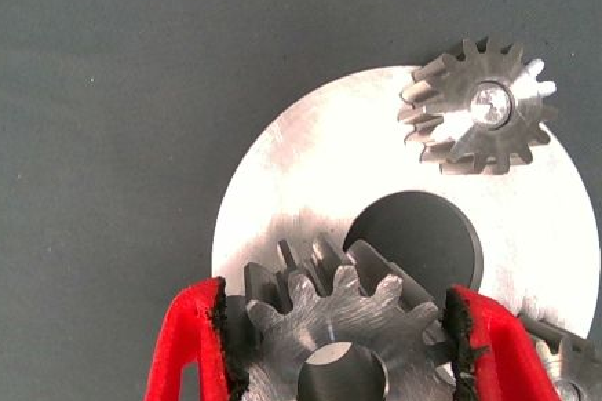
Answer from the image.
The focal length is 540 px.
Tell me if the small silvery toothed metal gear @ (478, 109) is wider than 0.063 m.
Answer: no
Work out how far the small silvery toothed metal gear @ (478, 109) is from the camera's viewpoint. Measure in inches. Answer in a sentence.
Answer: Along the camera's viewing axis, the small silvery toothed metal gear @ (478, 109) is 6.2 in out.
